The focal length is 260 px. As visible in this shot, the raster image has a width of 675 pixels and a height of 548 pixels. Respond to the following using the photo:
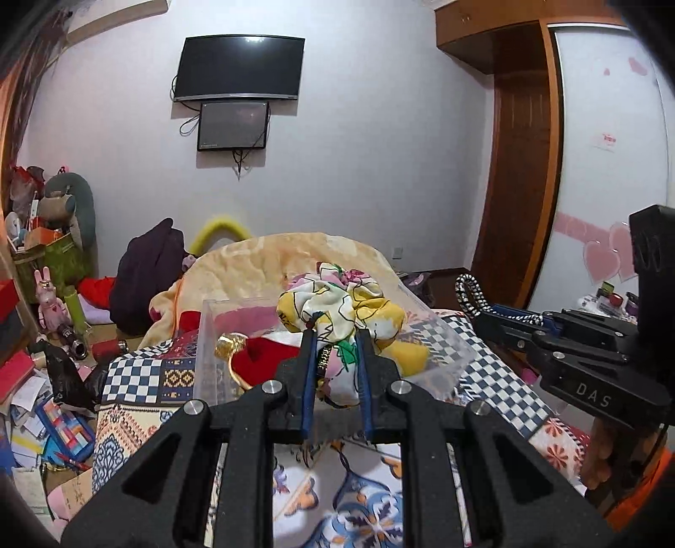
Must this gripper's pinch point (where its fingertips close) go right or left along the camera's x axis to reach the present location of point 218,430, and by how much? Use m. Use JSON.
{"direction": "left", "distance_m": 0.035}

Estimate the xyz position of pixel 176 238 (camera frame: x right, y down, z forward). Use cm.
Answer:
(-59.4, -12.3, 81.3)

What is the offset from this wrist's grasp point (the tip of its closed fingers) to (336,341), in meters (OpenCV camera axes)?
(0.000, -0.004, -0.018)

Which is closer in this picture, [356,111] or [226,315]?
[226,315]

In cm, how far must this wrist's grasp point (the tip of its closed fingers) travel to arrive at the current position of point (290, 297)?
3.3

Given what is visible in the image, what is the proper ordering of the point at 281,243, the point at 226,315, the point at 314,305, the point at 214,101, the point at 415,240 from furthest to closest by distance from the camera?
the point at 415,240
the point at 214,101
the point at 281,243
the point at 226,315
the point at 314,305

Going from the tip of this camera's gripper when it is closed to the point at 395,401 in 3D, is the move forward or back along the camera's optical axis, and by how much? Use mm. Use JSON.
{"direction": "back", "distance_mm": 59}

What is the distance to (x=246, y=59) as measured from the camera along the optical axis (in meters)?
1.020

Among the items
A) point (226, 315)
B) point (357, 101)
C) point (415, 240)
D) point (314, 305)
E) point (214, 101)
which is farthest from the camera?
point (415, 240)

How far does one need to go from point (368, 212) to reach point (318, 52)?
1.182 metres

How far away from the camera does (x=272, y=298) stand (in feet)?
0.974

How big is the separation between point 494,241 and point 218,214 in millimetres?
2201

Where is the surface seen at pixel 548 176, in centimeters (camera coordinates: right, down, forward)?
(107.7, -48.9, 93.2)

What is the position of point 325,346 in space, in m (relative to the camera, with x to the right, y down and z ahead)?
(-0.005, 0.032, 0.110)

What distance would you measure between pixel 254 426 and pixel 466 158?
240.0 cm

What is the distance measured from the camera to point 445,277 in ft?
7.545

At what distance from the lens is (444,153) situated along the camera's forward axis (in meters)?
1.805

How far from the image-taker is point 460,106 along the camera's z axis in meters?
1.677

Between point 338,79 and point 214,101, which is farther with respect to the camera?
point 338,79

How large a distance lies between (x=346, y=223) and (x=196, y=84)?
1.333m

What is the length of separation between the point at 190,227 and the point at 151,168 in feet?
1.504

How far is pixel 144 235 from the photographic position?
79.2cm

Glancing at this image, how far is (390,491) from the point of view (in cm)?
15.7

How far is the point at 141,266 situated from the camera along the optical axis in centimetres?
65.9

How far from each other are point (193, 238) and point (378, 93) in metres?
1.533

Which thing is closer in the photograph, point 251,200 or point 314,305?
point 314,305

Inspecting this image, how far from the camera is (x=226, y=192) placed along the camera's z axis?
1.382 meters
